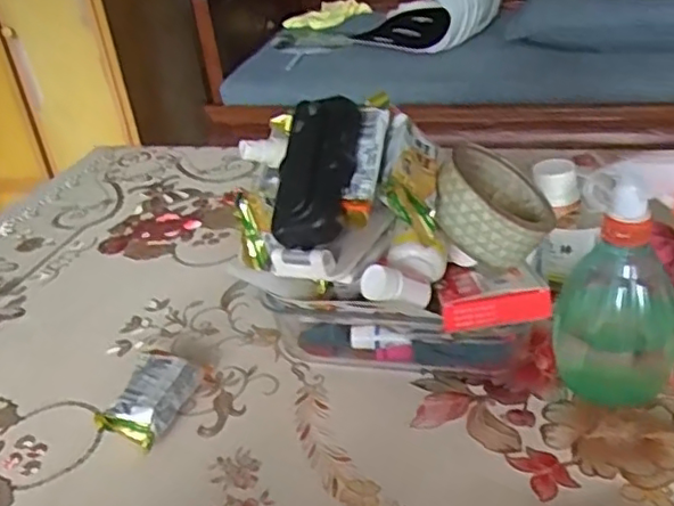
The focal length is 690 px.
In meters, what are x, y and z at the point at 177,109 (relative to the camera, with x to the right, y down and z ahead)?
(-0.437, -0.391, 1.895)

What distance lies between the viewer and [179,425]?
1.671 ft

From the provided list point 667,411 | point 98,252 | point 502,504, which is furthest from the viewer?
point 98,252

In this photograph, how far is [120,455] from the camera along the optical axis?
0.493 m

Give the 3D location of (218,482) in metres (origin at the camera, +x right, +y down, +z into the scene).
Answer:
(-0.080, 0.154, 0.464)

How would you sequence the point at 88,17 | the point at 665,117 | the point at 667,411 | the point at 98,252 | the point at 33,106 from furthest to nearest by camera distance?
the point at 33,106 > the point at 88,17 > the point at 665,117 > the point at 98,252 > the point at 667,411

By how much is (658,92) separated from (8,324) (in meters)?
1.158

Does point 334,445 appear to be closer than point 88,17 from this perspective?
Yes

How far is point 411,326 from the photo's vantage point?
49.4cm

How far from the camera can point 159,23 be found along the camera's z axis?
1781 mm

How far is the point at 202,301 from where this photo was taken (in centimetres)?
65.0

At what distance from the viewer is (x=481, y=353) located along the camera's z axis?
515 millimetres

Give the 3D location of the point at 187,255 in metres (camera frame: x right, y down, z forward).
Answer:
(-0.159, 0.003, 0.735)

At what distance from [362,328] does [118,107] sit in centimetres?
133.3

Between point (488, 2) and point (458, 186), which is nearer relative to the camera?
point (458, 186)

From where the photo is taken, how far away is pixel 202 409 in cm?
52.5

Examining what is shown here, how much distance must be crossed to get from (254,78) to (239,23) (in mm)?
195

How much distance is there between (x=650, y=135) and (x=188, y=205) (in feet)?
2.954

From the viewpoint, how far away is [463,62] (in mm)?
1471

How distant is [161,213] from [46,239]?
129 millimetres

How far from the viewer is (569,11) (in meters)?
1.376

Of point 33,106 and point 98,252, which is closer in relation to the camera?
point 98,252

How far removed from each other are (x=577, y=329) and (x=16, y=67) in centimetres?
164.8
